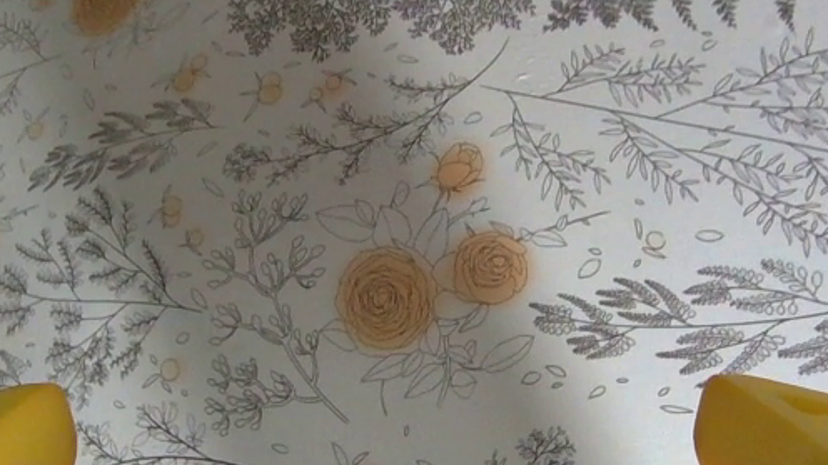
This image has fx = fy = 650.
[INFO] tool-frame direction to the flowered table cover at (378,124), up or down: down
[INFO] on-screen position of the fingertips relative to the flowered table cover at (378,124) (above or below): below
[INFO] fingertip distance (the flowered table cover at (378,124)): 7.1 in
